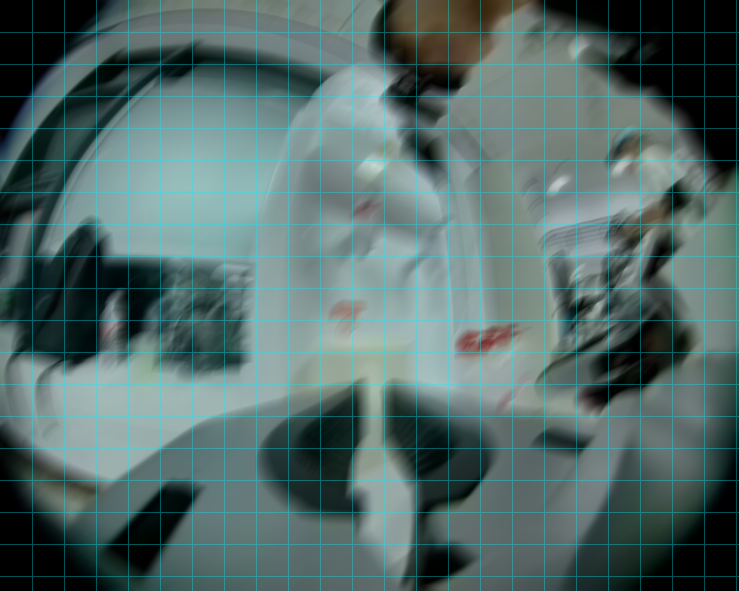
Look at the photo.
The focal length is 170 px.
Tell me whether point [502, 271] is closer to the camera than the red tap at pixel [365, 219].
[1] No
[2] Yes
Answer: 1
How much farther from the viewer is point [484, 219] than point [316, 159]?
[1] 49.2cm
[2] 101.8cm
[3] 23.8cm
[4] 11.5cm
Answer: 2
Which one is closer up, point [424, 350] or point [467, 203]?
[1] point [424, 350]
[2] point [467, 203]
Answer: 1
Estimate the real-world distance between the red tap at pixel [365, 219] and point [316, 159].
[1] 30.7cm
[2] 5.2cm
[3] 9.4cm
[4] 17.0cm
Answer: 3
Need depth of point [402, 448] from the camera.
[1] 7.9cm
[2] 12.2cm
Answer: 1
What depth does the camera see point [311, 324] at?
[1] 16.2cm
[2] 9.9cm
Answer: 1
